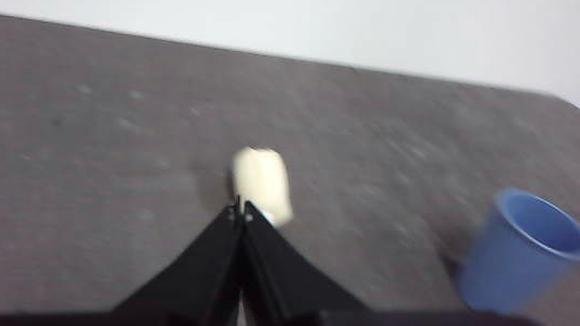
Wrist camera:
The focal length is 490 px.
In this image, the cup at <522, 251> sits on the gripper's right.
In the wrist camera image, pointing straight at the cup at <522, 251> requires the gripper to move down.
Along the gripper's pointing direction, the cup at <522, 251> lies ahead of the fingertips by 237 mm.
